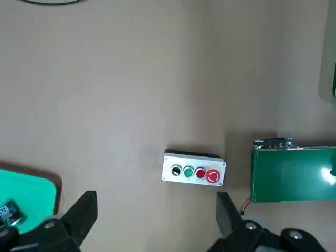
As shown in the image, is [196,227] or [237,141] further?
[196,227]

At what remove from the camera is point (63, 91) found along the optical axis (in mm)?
583

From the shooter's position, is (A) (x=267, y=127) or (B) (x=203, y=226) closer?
(A) (x=267, y=127)

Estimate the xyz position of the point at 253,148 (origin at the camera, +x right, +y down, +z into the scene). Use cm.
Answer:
(23.6, 5.4, 56.8)

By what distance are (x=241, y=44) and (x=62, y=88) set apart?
0.522 metres

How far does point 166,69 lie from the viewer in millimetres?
577

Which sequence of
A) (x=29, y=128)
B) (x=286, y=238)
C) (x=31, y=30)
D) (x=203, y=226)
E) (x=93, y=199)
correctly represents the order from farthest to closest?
(x=203, y=226) > (x=29, y=128) > (x=31, y=30) > (x=93, y=199) > (x=286, y=238)

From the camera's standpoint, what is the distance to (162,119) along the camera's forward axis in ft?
1.969

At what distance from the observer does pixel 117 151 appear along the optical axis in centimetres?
61.4

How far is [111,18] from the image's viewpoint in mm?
553

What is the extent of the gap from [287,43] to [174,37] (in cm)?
31.9

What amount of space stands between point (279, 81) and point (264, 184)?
11.77 inches

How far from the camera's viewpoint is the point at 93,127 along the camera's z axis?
0.602 metres

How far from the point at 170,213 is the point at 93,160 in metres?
0.294

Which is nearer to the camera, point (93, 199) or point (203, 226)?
point (93, 199)

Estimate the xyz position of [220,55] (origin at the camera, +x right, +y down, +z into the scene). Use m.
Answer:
(0.145, -0.206, 0.573)

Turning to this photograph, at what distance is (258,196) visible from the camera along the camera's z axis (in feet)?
1.888

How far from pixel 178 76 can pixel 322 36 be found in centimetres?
42.0

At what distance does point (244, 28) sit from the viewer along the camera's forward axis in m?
0.561

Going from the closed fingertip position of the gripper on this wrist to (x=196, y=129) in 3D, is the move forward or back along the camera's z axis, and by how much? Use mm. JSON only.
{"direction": "forward", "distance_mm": 450}

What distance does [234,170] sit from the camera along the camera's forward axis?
2.063 ft

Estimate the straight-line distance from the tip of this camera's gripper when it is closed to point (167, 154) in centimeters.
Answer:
41.3

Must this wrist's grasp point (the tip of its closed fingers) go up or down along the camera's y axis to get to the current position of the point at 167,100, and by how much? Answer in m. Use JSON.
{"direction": "up", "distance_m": 0.131}

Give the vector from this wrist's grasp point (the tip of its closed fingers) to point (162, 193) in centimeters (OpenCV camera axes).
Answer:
(-1.2, 15.4, 48.3)

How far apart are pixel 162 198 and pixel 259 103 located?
0.413 meters

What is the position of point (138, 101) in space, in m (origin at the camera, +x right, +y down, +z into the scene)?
(-0.087, -0.079, 0.591)

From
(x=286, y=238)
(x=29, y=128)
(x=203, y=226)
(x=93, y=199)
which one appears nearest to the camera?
(x=286, y=238)
